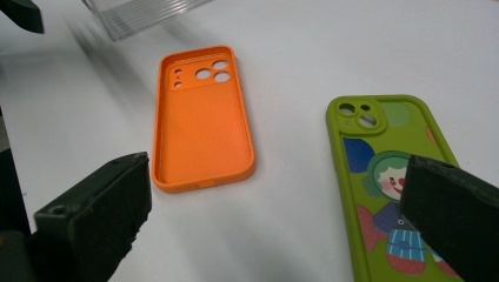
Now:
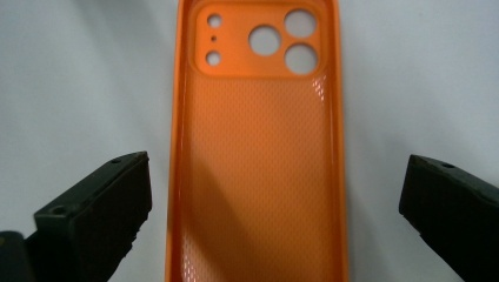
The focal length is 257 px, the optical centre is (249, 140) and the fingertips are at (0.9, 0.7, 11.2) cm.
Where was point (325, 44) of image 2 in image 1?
[232, 68]
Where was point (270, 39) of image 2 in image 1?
[206, 73]
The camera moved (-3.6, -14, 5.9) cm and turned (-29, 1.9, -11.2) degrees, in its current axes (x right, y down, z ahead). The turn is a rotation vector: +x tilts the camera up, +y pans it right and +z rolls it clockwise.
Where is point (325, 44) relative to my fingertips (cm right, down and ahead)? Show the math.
Match in image 1: (232, 68)
Lens distortion: small
Corrected for the turn = (232, 68) rotated by (29, -1.9, 11.2) degrees = (251, -117)
Shift in y = -117 - 44 = -161 px
Pixels from centre = -117 - 140 = -257 px
Depth = (focal length * move down - pixels from centre * move ahead) / shift = (257 * (-14) - (-257) * 5.9) / (-161) = (-3598 - (-1516.3)) / (-161) = -2081.7 / (-161) = 12.9 cm
Right of the camera = (x - centre x) * depth / focal length = (325 - 249) * 12.9 / 257 = 3.8 cm
Down from the camera = (y - centre y) * depth / focal length = (44 - 140) * 12.9 / 257 = -4.8 cm
From the fingertips = (right, down, depth) - fingertips = (3.8, -4.8, 12.9) - (0.9, 0.7, 11.2) = (2.9, -5.5, 1.7) cm
Would the fingertips close on that exact spot? no
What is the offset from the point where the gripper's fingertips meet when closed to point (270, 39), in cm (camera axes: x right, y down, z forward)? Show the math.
Match in image 1: (206, 73)
Lens distortion: small
Corrected for the turn = (206, 73) rotated by (29, -1.9, 11.2) degrees = (215, -117)
Shift in y = -117 - 39 = -156 px
Pixels from centre = -117 - 140 = -257 px
Depth = (focal length * move down - pixels from centre * move ahead) / shift = (257 * (-14) - (-257) * 5.9) / (-156) = (-3598 - (-1516.3)) / (-156) = -2081.7 / (-156) = 13.3 cm
Right of the camera = (x - centre x) * depth / focal length = (270 - 249) * 13.3 / 257 = 1.1 cm
Down from the camera = (y - centre y) * depth / focal length = (39 - 140) * 13.3 / 257 = -5.2 cm
From the fingertips = (right, down, depth) - fingertips = (1.1, -5.2, 13.3) - (0.9, 0.7, 11.2) = (0.2, -5.9, 2.1) cm
Would the fingertips close on that exact spot? no
